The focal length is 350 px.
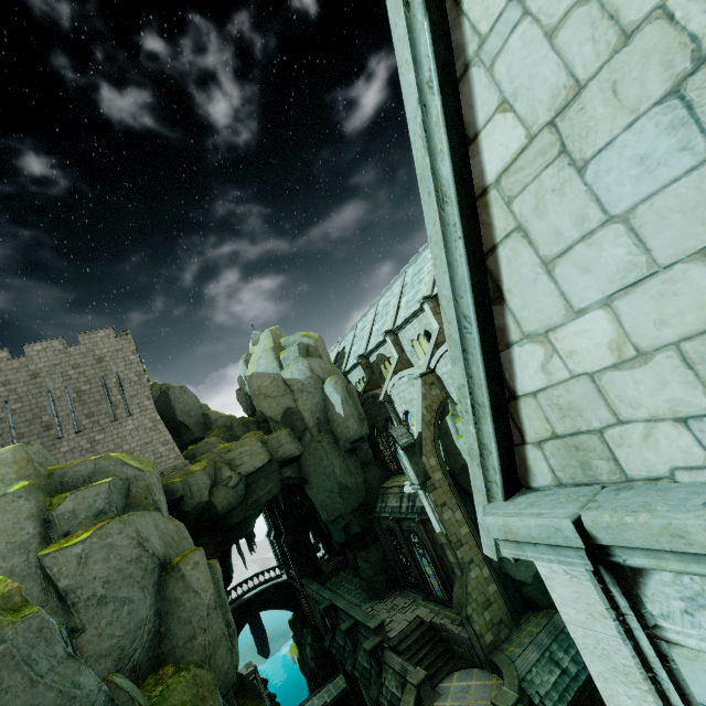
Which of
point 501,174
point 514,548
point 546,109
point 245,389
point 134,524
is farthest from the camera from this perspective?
point 245,389

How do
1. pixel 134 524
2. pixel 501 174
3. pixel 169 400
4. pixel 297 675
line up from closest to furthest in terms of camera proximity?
pixel 501 174, pixel 134 524, pixel 169 400, pixel 297 675

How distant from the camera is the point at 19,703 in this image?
22.0 ft

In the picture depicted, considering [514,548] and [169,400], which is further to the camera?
[169,400]

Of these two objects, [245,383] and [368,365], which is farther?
[245,383]

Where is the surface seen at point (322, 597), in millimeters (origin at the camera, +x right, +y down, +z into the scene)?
(-2745, 22107, 31938)

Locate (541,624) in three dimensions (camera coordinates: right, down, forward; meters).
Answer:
(10.04, 14.52, 18.84)

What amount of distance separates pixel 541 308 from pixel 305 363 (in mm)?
27813

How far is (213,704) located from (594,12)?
16487 mm

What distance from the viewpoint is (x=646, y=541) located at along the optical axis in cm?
172

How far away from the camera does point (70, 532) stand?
13805 mm

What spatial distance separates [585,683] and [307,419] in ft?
71.1

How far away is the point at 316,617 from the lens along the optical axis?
118ft

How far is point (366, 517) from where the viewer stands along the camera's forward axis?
28531 mm

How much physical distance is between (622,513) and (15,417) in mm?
32617

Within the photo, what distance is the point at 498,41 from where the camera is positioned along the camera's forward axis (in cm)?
200

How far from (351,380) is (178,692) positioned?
31266 mm

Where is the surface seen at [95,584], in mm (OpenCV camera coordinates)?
(-9326, 8368, 12781)

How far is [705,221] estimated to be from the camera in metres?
1.52

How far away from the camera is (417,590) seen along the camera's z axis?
25.7m

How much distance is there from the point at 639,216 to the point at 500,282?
83cm

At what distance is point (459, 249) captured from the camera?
94.3 inches

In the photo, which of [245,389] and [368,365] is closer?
[368,365]
